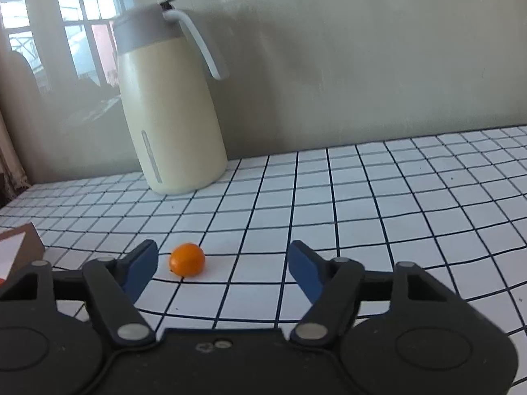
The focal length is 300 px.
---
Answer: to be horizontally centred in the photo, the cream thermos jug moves right.
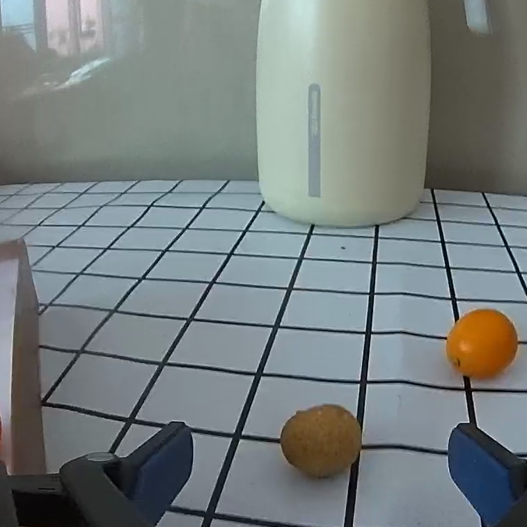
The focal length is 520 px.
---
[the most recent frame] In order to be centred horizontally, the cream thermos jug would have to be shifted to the left.
